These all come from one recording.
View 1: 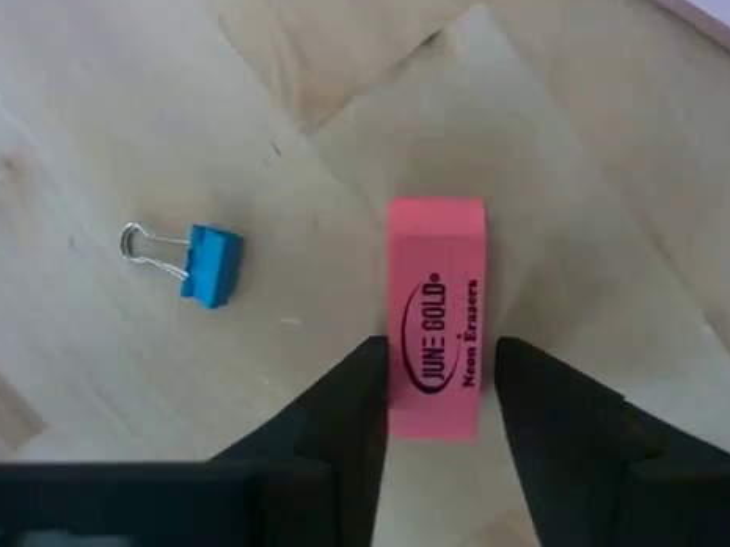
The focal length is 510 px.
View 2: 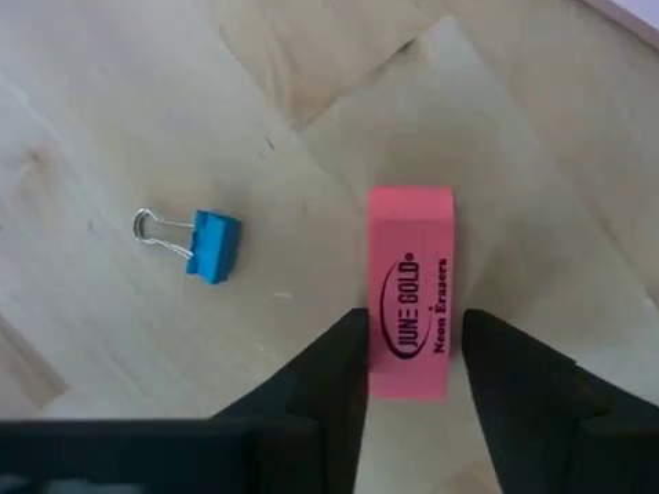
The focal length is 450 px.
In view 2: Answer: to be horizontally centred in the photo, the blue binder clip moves right.
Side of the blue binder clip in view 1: left.
